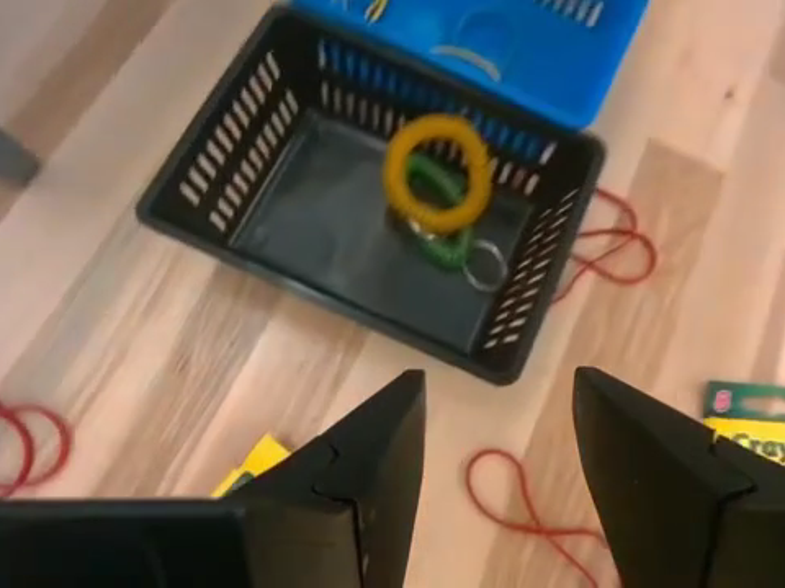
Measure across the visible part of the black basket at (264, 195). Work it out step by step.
Real size ≈ 15.5 cm
Edges: (203, 106), (560, 268)
Size in the image = √((560 - 203)² + (268 - 106)²) = 392 px
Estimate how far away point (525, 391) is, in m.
0.247
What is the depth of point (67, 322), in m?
0.234
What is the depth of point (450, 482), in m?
0.234
